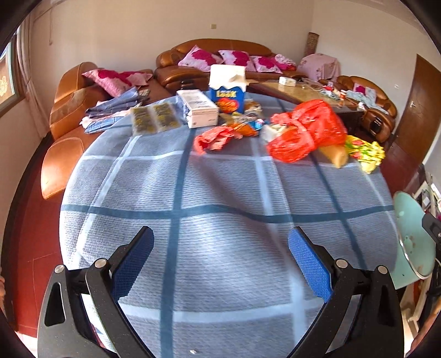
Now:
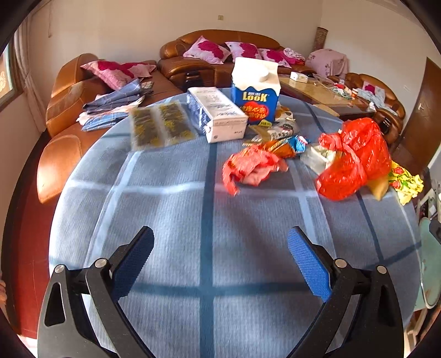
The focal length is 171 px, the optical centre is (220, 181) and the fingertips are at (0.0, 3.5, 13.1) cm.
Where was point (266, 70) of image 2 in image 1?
[234, 72]
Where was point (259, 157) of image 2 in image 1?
[219, 129]
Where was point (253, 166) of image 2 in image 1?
[214, 135]
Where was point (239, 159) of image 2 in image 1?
[206, 133]
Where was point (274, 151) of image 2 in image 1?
[237, 130]
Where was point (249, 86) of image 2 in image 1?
[221, 85]
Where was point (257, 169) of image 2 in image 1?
[219, 139]
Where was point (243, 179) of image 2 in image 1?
[209, 145]
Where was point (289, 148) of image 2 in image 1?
[249, 127]
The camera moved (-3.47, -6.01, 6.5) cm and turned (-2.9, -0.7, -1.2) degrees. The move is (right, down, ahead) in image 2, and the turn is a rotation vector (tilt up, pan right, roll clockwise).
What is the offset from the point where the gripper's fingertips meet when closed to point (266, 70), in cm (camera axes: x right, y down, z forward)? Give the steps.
Same point in image 1: (234, 72)
Lens distortion: too large to triangulate
Estimated depth: about 21.4 cm
Right of the camera: about 6.9 cm
Down from the camera: about -17.0 cm
From the fingertips = (right, down, depth) - fingertips = (6.9, -17.0, 21.4) - (0.0, 3.5, 13.1) = (6.9, -20.5, 8.3) cm
Would closing now pinch that exact spot? no
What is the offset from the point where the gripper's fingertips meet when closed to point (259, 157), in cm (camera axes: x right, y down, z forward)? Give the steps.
Same point in image 1: (219, 129)
Lens distortion: small
Without the rotation = (219, 129) rotated by (2.9, 0.7, 1.2) degrees = (222, 119)
Parallax in y = 119 - 157 = -38 px
Pixels from centre = 119 - 181 = -62 px
Depth = (focal length * move down - pixels from centre * move ahead) / parallax = (171 * (-6.01) - (-62) * 6.5) / (-38) = (-1027.71 - (-403)) / (-38) = -624.71 / (-38) = 16.4 cm
Right of the camera = (x - centre x) * depth / focal length = (259 - 220) * 16.4 / 171 = 3.7 cm
Down from the camera = (y - centre y) * depth / focal length = (157 - 181) * 16.4 / 171 = -2.3 cm
From the fingertips = (right, down, depth) - fingertips = (3.7, -2.3, 16.4) - (0.0, 3.5, 13.1) = (3.7, -5.8, 3.3) cm
Would closing now pinch that exact spot? no
